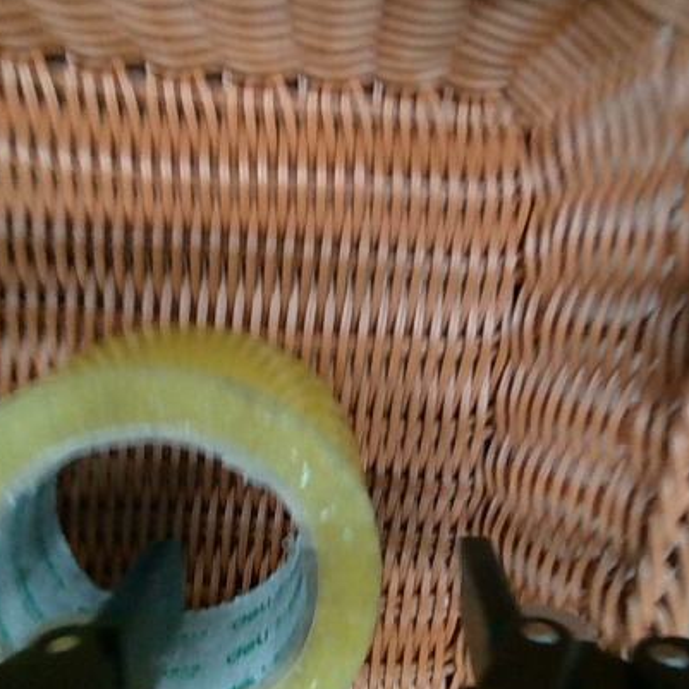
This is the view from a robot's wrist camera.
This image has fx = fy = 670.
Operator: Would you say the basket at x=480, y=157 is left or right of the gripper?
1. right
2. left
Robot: 1
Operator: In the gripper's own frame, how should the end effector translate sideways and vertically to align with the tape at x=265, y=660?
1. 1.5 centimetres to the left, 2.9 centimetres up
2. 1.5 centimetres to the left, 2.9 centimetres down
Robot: 2
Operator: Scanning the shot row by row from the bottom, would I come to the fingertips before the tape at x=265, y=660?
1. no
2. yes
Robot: 1
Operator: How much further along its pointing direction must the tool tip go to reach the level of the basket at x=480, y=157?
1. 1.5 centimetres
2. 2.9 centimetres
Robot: 2
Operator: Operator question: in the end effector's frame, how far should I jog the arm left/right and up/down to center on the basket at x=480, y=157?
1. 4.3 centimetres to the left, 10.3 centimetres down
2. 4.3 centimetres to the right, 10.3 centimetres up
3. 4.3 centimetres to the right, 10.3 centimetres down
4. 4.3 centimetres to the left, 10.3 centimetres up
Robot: 2
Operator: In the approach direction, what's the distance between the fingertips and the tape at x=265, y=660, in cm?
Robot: 0.6 centimetres.
